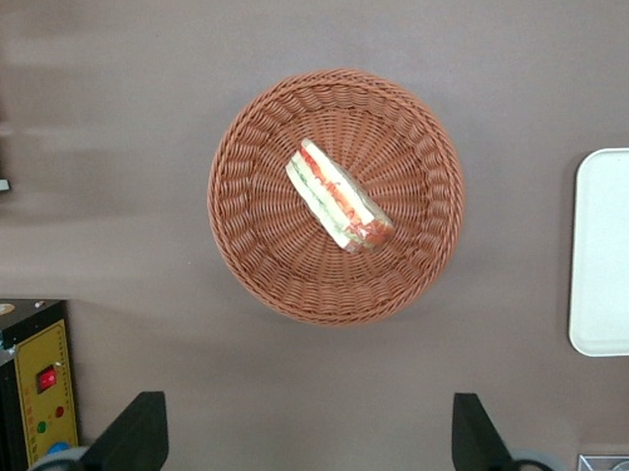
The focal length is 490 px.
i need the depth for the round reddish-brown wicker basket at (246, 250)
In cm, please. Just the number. 60.2
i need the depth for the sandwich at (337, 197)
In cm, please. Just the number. 50.8
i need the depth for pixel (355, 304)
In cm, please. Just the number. 59.2
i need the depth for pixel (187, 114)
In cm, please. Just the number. 61.4
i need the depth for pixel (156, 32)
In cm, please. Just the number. 60.2
